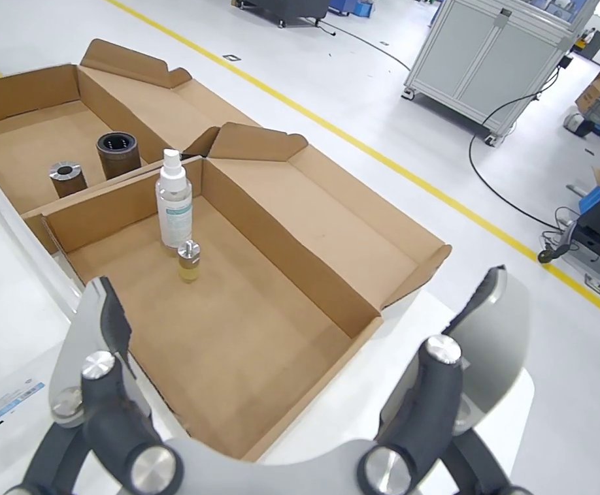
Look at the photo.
Out of the spot at pixel x=463, y=155 and the spot at pixel x=42, y=74, the one further from the camera is the spot at pixel x=463, y=155.
The z-distance from the camera to the spot at pixel x=104, y=361 is 0.08 m.
The distance between the lens and the spot at pixel x=556, y=64 is 2.21 m.
Seen from the camera, the spot at pixel x=35, y=366 lies at a depth of 0.29 m.
The straight-line distance between the spot at pixel x=35, y=366 and the spot at pixel x=104, y=361 is 0.31 m.
The distance from the camera to the spot at pixel x=285, y=346 is 0.36 m.
A straight line from the spot at pixel x=556, y=64 to the spot at pixel x=285, y=346 would be 2.99 m long.
